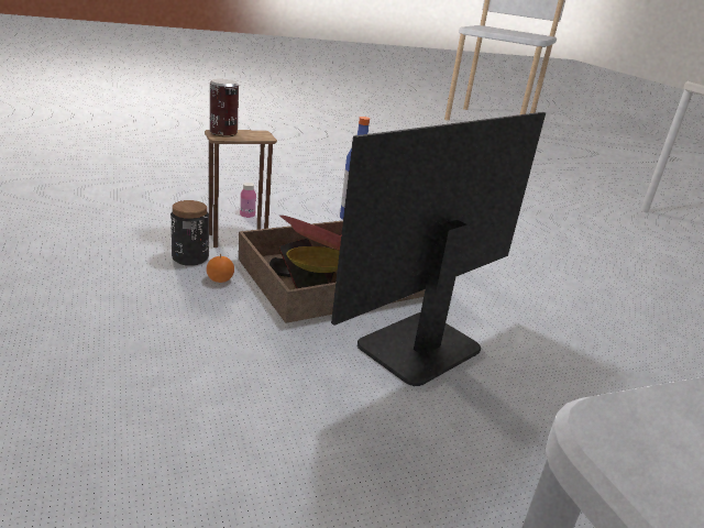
range the bottle at (x=248, y=200) to the bowl at (x=315, y=259)	38 centimetres
distance the can at (x=223, y=107) to the plate at (x=314, y=232)	37 centimetres
depth of the bottle at (x=248, y=200)	164 centimetres
